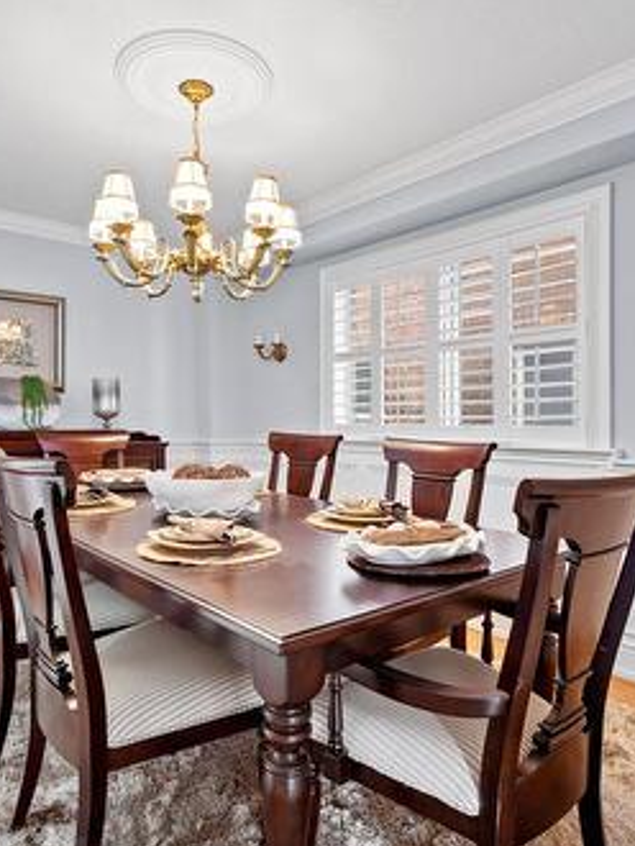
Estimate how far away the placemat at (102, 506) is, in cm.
222.5
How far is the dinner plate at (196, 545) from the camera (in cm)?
151.6
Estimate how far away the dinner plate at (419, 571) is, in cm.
136.3
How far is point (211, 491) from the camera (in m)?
1.967
